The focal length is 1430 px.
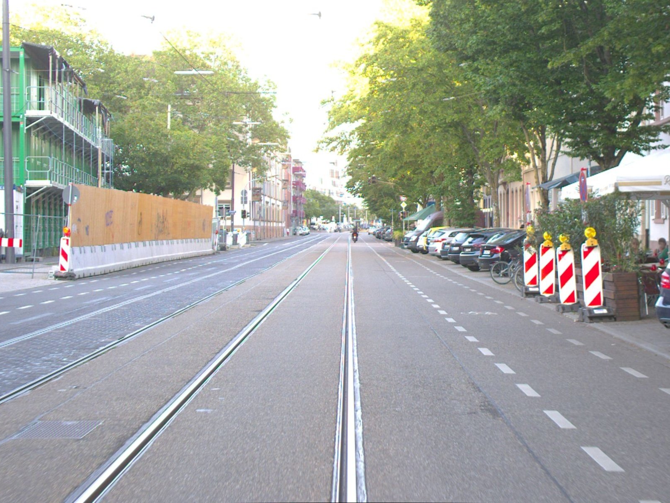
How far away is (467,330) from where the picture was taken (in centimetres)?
2130

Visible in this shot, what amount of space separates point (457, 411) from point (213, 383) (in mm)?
3126

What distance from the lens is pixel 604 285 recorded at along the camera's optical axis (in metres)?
23.4

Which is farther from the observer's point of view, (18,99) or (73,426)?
(18,99)

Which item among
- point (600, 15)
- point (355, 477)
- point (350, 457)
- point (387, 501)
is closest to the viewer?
point (387, 501)

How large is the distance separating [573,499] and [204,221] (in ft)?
235

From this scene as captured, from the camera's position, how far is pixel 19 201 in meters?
55.7

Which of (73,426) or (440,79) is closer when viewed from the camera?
(73,426)

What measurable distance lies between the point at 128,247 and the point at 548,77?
2429cm

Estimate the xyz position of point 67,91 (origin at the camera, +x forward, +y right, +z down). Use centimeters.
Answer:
(5902, -1097, -652)

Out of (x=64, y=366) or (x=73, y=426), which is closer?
(x=73, y=426)

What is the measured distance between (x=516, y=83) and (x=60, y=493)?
28783 millimetres

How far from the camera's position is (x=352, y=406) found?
39.9ft

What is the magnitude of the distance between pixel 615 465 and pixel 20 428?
4484 millimetres

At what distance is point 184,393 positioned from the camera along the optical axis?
13108mm

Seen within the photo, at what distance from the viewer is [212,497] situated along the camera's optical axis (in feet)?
26.5

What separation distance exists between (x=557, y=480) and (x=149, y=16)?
58.0 feet

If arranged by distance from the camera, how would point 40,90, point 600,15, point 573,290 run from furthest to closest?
1. point 40,90
2. point 600,15
3. point 573,290

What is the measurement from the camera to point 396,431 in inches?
422

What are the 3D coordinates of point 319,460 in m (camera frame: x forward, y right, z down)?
(9.37, -0.10, 1.36)

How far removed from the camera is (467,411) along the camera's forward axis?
1196 cm

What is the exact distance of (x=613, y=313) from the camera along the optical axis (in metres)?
23.1

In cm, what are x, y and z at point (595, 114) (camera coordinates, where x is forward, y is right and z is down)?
(3265, 595, -311)
